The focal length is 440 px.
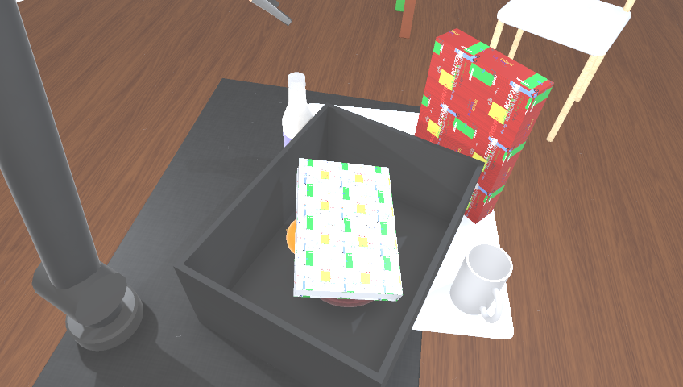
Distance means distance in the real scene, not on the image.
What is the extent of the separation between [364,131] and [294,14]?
209.1 centimetres

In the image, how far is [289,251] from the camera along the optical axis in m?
0.790

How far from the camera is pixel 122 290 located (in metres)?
0.630

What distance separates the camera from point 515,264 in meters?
1.543

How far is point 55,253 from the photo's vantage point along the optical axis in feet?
1.736

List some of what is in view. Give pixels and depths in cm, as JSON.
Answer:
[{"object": "mug", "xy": [478, 289], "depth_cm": 66.8}, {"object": "book", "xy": [345, 232], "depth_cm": 65.0}, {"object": "box", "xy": [480, 110], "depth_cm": 71.1}]

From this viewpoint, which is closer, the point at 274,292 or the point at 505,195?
the point at 274,292

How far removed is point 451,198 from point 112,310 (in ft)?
1.895

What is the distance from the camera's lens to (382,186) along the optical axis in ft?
2.335

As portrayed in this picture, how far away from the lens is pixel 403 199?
0.869 m

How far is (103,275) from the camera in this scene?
587 mm

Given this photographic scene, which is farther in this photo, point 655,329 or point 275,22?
point 275,22

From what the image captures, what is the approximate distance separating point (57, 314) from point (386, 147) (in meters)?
1.196

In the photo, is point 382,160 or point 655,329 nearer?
point 382,160

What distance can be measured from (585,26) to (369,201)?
1.543 meters

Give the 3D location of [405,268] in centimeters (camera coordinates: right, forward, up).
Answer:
(11.3, 77.7, -13.3)

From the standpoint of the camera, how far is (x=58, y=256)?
0.534m

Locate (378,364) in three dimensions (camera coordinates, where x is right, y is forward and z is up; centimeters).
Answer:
(5.5, 66.5, -25.9)
